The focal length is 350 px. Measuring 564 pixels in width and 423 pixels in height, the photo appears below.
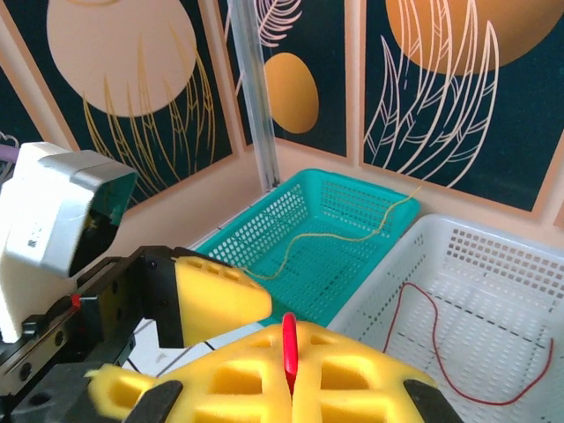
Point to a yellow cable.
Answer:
(355, 240)

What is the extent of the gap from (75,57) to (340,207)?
1.769 feet

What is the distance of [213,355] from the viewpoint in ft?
0.24

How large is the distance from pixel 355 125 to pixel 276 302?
375 millimetres

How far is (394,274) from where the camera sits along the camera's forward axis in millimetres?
522

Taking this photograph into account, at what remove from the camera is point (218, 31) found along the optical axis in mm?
706

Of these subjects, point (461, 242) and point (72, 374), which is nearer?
point (72, 374)

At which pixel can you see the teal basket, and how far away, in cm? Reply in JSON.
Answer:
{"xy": [264, 220], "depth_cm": 67.7}

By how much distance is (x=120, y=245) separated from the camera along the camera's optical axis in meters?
0.71

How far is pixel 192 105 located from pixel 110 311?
0.63m

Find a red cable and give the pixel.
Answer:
(289,345)

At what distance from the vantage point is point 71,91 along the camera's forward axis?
0.56 m

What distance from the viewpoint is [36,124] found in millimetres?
539

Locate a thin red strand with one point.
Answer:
[436, 352]

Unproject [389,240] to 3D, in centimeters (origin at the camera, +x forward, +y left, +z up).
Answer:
(54.7, -16.9, -3.9)

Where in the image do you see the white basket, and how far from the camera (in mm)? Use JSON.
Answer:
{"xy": [493, 264], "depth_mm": 541}

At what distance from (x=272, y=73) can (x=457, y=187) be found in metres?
0.45

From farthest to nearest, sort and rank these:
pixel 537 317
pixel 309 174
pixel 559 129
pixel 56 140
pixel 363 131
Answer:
pixel 309 174
pixel 363 131
pixel 56 140
pixel 537 317
pixel 559 129

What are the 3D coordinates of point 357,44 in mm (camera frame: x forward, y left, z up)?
(599, -131, 296)

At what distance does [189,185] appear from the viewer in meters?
0.79

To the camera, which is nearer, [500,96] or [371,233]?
[500,96]

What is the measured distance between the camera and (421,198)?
0.67 metres
